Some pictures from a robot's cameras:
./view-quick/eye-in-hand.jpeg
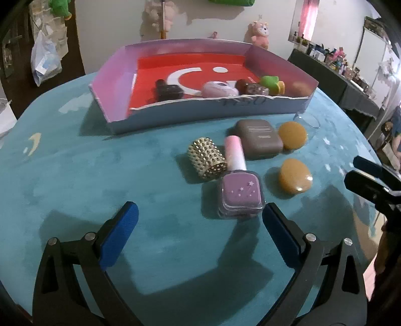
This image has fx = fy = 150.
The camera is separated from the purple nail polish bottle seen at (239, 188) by 112 mm.
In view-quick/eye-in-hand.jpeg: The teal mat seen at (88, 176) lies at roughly 126 mm from the camera.
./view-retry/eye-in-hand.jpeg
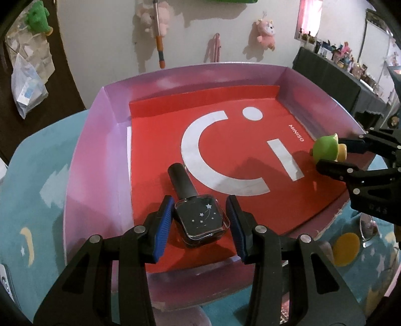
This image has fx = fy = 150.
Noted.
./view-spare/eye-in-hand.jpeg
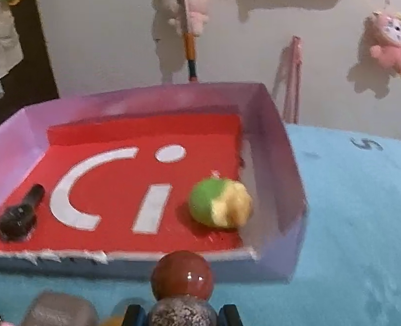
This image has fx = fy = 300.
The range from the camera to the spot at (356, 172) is 297 mm.
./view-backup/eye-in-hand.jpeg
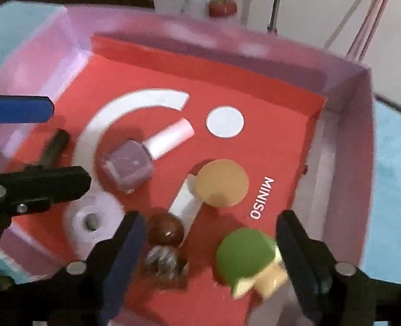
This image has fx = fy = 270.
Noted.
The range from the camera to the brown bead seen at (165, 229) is 174 mm.
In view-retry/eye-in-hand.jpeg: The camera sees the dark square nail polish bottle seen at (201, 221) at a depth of 100 mm.
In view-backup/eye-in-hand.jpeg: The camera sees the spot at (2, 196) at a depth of 86 mm.
